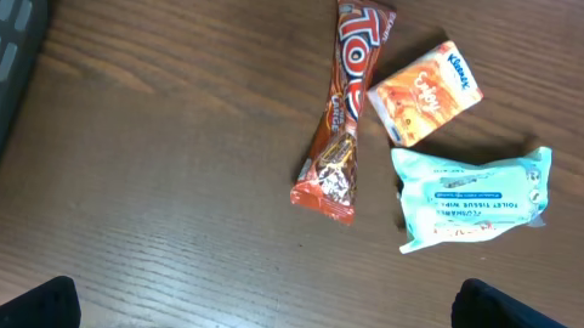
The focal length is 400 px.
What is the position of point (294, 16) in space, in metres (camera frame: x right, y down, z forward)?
(0.001, -0.120, 0.322)

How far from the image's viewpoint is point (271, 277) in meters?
0.325

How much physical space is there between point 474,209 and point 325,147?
0.117 metres

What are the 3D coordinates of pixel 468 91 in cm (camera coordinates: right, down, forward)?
(13.4, -5.5, 30.9)

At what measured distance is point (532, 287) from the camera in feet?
1.148

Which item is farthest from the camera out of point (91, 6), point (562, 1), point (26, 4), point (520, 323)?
point (562, 1)

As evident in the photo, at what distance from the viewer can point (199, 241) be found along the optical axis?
31.8cm

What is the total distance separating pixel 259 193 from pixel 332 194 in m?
0.060

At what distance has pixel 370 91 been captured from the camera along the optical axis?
0.308 m

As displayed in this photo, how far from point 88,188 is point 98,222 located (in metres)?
0.029

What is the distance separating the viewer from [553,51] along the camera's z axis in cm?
34.8

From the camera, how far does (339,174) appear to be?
30.1 cm

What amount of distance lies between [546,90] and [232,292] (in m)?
0.315

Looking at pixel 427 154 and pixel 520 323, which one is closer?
pixel 520 323

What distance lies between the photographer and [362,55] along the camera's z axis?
0.301 m

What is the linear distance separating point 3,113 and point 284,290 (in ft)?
0.846

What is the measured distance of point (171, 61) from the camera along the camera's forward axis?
312 mm

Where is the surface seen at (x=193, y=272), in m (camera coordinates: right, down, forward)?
(-0.081, 0.089, 0.317)

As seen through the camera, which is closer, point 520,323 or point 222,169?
point 520,323

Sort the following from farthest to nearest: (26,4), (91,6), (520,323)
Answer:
(91,6) → (26,4) → (520,323)

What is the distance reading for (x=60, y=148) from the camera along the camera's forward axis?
11.94 inches

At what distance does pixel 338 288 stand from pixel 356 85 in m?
0.165
